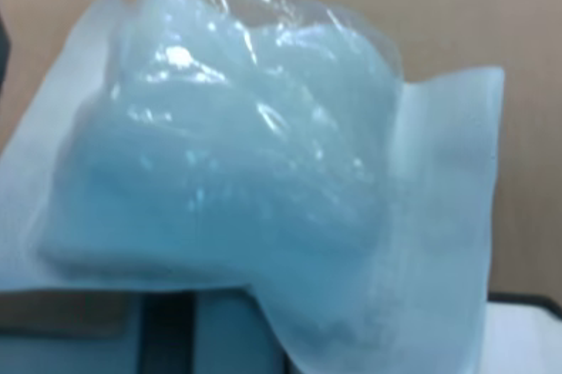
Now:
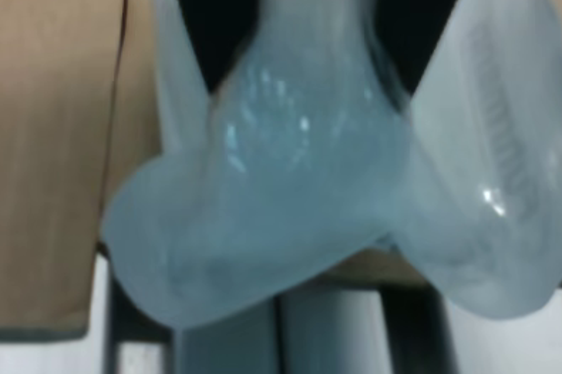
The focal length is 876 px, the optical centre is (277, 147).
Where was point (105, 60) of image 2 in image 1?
hidden
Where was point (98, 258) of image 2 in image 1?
hidden
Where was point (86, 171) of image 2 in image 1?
hidden
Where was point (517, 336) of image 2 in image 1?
[491, 346]
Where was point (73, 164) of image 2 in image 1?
hidden
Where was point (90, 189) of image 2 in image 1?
hidden
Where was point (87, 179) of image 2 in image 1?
hidden
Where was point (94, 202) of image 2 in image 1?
hidden
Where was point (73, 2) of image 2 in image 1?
hidden
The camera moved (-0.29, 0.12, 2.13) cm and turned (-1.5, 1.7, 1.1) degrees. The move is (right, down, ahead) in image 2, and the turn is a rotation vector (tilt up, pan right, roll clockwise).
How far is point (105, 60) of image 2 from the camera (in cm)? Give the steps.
Same point in image 1: hidden, so can't triangulate
Depth by eye ~ 14.7 cm
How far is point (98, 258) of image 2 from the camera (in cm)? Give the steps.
Same point in image 1: hidden, so can't triangulate
Depth by eye ~ 12.6 cm
